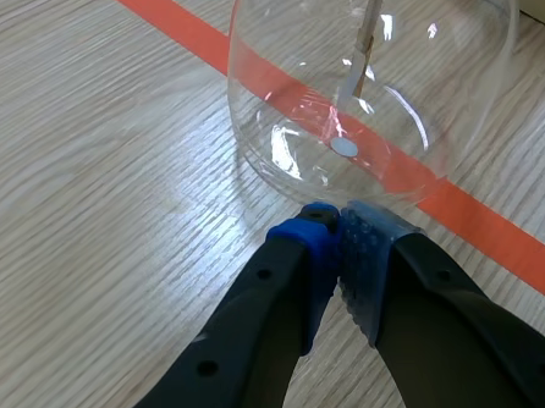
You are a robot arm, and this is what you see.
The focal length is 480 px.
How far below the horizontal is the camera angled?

Around 58°

